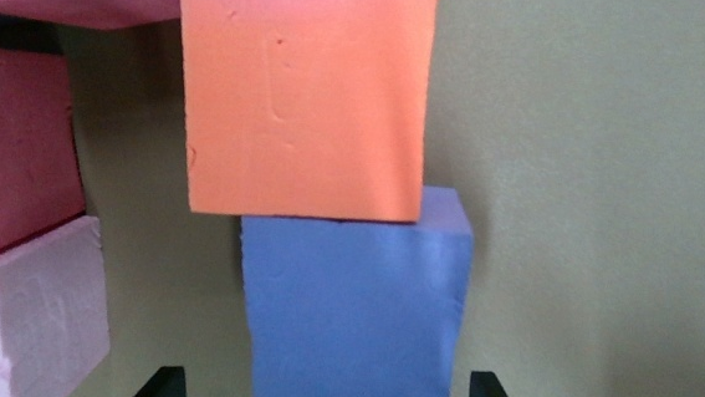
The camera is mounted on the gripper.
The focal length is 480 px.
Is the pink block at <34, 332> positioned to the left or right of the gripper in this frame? left
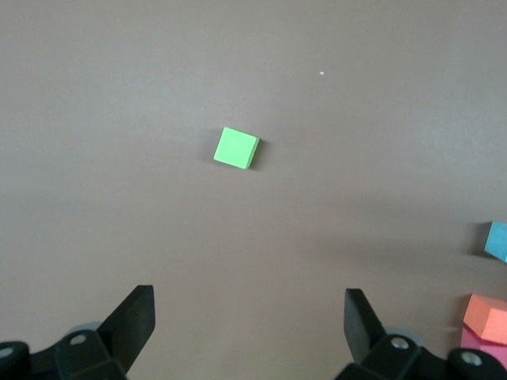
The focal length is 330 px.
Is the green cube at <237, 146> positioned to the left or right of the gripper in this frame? left
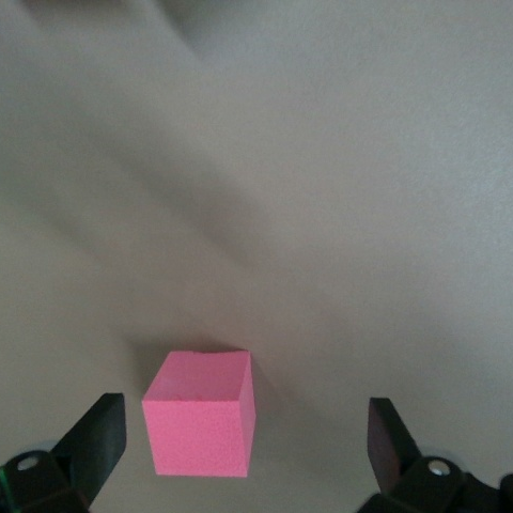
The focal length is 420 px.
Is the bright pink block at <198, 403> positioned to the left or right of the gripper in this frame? left
